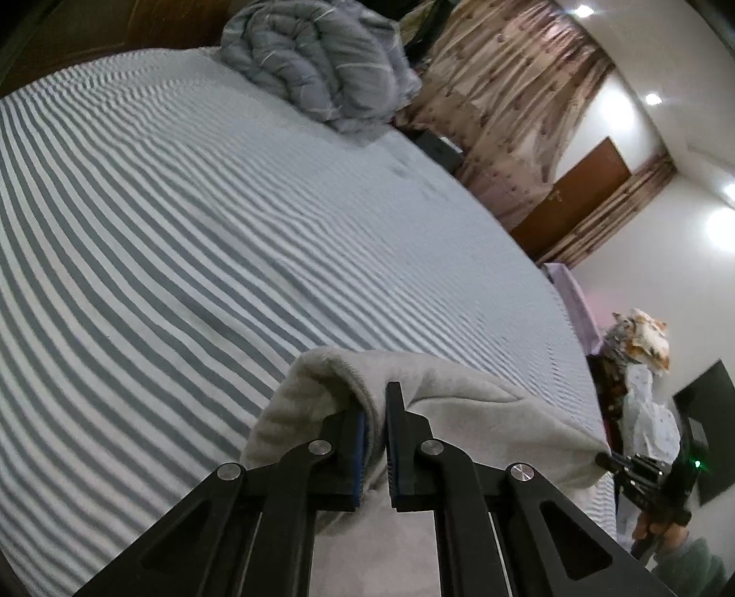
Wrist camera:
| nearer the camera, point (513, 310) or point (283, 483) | point (283, 483) |
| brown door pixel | (577, 196) |
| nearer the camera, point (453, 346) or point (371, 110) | point (453, 346) |
